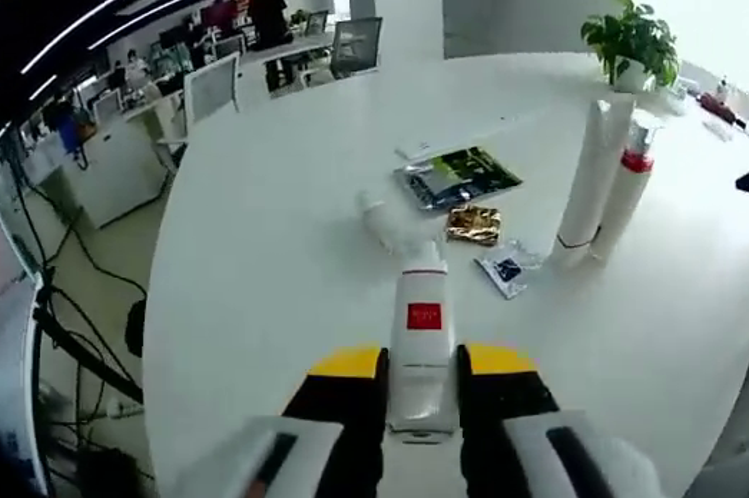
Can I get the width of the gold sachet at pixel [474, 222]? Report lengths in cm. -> Around 6.5 centimeters
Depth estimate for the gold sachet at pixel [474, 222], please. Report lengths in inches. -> Around 14.0 inches
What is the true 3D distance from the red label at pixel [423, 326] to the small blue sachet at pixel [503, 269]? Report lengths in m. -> Around 0.203 meters
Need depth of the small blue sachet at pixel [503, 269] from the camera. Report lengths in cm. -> Around 29.6 centimeters
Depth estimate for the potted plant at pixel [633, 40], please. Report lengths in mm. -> Around 627 millimeters
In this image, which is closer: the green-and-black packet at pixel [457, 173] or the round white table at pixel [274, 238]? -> The round white table
